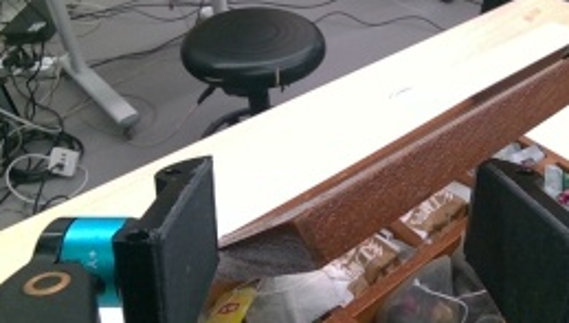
Input: How far into the scene is the spot at pixel <31, 304>, counting from the camera?
A) 1.6 centimetres
B) 2.5 centimetres
C) 6.3 centimetres
D) 4.0 centimetres
Output: C
Input: How far does the spot at pixel <143, 9> lie from the point of view of this shot?
A) 219.7 centimetres
B) 328.7 centimetres
Output: A
Input: In this image, which is closer: the spot at pixel <190, 93> or the spot at pixel <117, 34>?
A) the spot at pixel <190, 93>
B) the spot at pixel <117, 34>
Output: A
Input: From this vantage point, how far off is the spot at pixel <548, 18>?
A) 60.5 centimetres
B) 114.4 centimetres
Output: A
